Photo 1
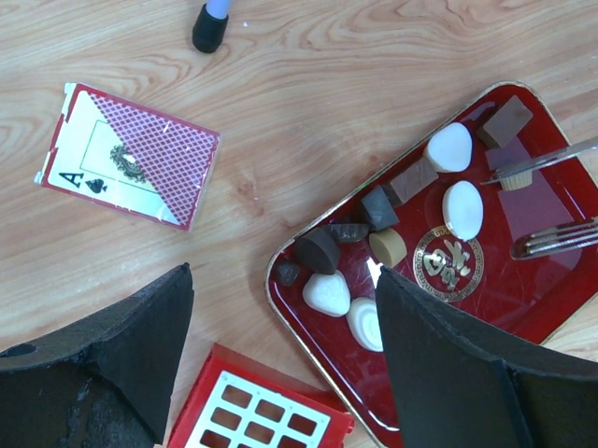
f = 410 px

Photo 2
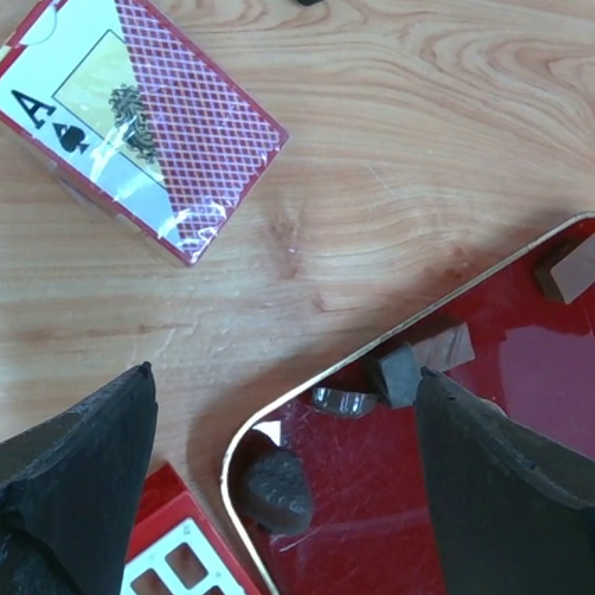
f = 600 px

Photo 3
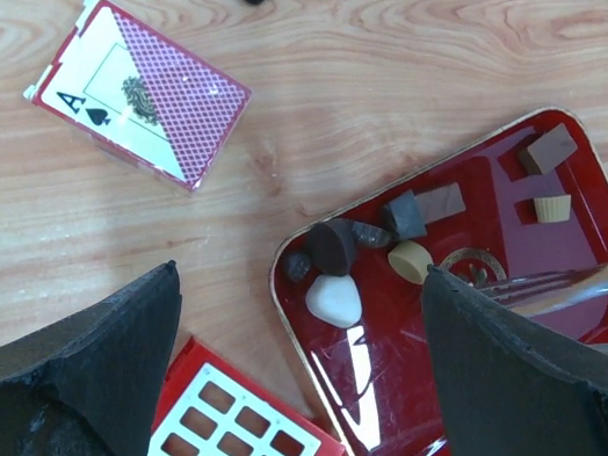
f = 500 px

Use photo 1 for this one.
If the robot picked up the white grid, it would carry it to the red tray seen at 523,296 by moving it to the right in the frame.
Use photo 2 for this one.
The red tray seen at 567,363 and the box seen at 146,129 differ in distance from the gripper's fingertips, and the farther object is the red tray.
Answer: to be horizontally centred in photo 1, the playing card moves right.
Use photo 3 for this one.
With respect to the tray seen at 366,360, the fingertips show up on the left side of the frame.
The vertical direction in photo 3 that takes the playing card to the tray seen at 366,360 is down.
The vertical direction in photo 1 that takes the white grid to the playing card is up.
